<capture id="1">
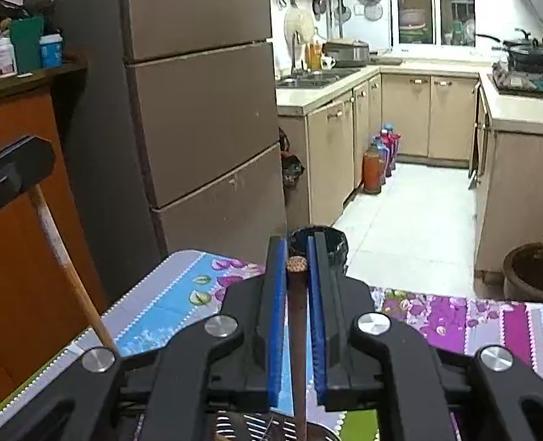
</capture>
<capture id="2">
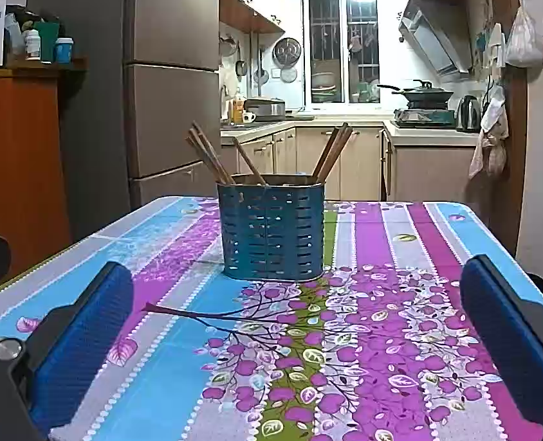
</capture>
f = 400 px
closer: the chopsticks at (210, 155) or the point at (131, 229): The chopsticks at (210, 155).
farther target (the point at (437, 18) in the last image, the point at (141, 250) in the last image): The point at (437, 18) in the last image.
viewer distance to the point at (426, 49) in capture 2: 261.2 centimetres.
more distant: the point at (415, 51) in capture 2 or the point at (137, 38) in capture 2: The point at (415, 51) in capture 2.
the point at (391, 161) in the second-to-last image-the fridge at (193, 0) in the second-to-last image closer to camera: The fridge at (193, 0) in the second-to-last image.
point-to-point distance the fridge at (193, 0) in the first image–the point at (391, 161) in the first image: 221.1 centimetres.
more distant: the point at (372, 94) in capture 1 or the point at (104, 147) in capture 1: The point at (372, 94) in capture 1.
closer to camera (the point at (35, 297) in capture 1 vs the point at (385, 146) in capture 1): The point at (35, 297) in capture 1.
